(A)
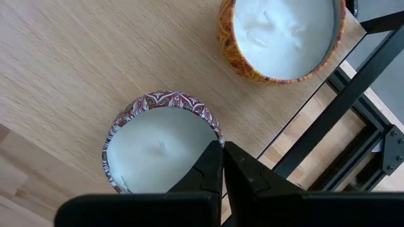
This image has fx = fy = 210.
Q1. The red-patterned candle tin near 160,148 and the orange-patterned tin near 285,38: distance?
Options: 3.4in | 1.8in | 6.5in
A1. 3.4in

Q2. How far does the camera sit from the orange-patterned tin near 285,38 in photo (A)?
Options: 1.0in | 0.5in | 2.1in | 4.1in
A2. 4.1in

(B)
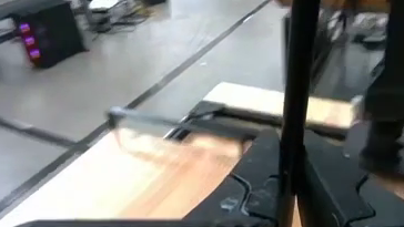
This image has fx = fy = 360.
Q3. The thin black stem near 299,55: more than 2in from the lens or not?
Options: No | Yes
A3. Yes

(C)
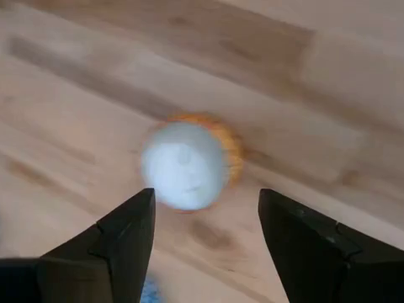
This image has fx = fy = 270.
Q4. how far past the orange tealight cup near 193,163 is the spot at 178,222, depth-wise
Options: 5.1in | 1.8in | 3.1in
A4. 1.8in

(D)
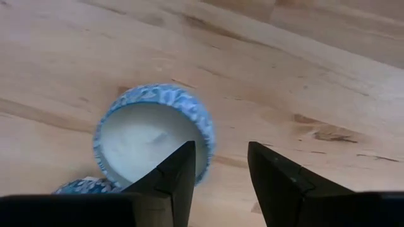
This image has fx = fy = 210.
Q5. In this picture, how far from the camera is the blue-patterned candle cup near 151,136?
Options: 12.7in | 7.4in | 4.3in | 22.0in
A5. 4.3in

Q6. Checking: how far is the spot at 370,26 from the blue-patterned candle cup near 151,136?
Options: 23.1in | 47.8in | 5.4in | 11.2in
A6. 5.4in

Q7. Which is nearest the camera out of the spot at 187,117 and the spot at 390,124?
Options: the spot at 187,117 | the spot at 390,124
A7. the spot at 187,117

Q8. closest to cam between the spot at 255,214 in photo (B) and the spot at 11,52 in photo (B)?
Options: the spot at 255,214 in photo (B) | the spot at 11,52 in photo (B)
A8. the spot at 255,214 in photo (B)

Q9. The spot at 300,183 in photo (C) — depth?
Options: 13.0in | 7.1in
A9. 7.1in

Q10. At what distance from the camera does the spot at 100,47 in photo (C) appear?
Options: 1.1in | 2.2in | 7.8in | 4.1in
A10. 7.8in

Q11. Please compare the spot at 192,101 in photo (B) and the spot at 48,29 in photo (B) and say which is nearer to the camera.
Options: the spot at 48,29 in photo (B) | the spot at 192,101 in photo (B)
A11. the spot at 192,101 in photo (B)

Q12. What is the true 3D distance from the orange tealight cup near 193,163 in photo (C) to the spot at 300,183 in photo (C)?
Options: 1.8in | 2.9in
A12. 2.9in

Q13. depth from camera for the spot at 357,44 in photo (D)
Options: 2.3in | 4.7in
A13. 4.7in

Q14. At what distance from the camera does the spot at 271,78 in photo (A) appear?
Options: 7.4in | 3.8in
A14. 3.8in

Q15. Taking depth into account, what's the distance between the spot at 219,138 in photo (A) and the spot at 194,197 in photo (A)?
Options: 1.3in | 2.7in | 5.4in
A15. 2.7in

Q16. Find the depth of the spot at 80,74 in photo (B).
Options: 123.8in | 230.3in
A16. 123.8in

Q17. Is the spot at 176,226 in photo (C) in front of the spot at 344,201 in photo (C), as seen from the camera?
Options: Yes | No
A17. No

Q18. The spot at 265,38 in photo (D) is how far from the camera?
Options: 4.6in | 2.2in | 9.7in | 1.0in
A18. 4.6in

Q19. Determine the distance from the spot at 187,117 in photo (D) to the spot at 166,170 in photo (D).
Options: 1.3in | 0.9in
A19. 1.3in

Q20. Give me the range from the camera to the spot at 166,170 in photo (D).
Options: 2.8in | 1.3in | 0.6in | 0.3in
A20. 2.8in

